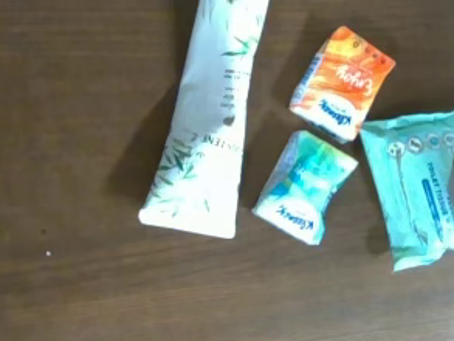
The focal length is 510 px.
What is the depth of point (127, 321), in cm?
36.7
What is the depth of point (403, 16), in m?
0.43
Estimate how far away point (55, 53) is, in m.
0.37
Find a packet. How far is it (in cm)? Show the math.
Location: (408, 141)
Opposite edges: (409, 115), (433, 262)
Size in pixels = sqrt((433 - 409)^2 + (262 - 115)^2) = 149 px
Real size ≈ 11.6 cm
Distance from the camera = focal length * real size / size in pixels = 510 * 11.6 / 149 = 39.7 cm
